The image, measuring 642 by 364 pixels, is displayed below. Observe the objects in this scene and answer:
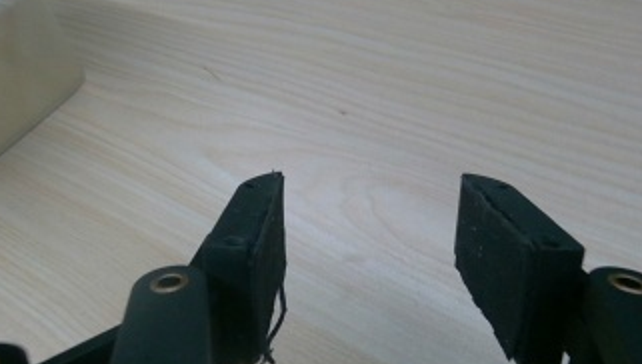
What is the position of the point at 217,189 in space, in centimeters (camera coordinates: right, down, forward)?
(-5.1, 0.3, 21.7)

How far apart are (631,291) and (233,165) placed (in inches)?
7.39

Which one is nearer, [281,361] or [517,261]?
[517,261]

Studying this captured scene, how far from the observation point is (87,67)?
289mm

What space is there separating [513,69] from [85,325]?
25.5 centimetres

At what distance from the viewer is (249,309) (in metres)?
0.073

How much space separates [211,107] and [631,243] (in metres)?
0.220

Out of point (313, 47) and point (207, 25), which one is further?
point (207, 25)

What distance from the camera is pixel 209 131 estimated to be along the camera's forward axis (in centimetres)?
24.2

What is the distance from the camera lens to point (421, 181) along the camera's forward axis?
0.684 feet

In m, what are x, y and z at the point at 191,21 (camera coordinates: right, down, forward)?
(-0.093, -0.116, 0.312)

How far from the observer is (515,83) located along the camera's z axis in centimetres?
24.5

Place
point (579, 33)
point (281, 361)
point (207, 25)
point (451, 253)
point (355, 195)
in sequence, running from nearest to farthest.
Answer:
point (281, 361) < point (451, 253) < point (355, 195) < point (579, 33) < point (207, 25)

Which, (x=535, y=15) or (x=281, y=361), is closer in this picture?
(x=281, y=361)

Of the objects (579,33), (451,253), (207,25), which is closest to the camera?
(451,253)

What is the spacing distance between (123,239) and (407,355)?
136 millimetres

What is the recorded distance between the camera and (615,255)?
0.581ft

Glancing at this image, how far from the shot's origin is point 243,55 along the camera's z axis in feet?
0.925

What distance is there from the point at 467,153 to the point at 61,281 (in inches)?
7.78

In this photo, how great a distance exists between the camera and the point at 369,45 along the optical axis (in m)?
0.278

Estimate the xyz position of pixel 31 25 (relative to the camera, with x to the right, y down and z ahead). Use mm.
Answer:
(-154, -83, 232)

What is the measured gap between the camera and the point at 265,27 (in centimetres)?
30.0

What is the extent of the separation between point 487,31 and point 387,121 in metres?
0.105
